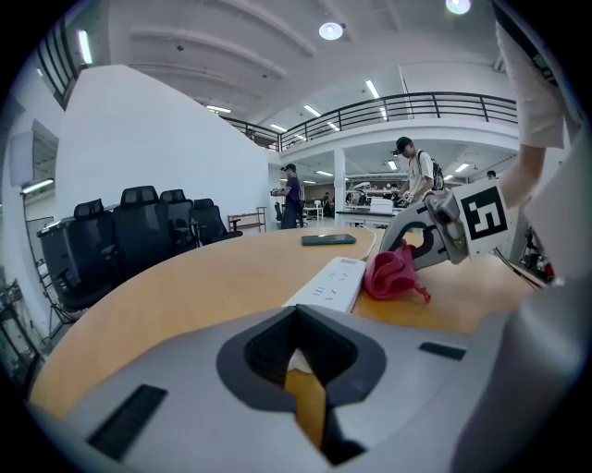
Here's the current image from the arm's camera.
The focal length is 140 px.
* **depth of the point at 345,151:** 394.9 centimeters
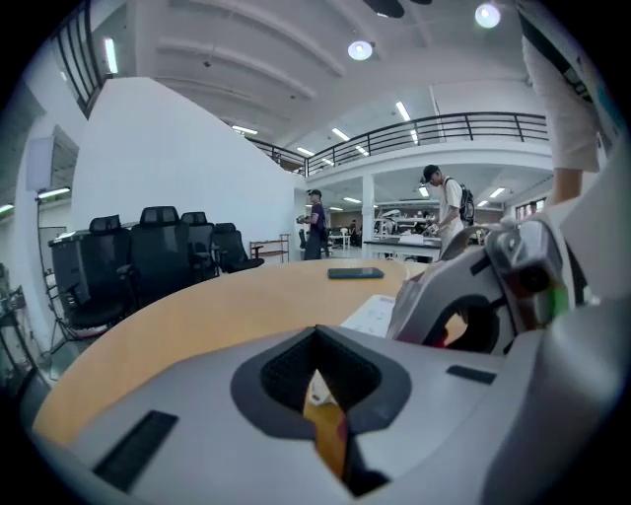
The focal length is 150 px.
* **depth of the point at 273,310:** 26.3 centimeters
